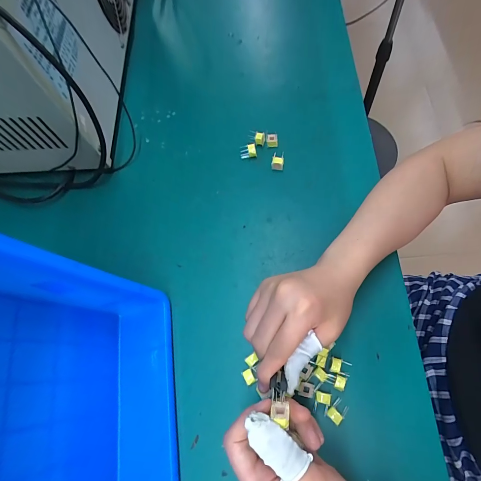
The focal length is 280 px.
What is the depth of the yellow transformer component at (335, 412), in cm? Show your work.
Endpoints: (347, 406), (332, 421)
Actual size ≈ 2.2 cm
Size in pixels = √((347 - 332)² + (421 - 406)²) = 21 px
Distance from the camera = focal length · actual size / size in pixels = 280 · 2.2 / 21 = 29.3 cm
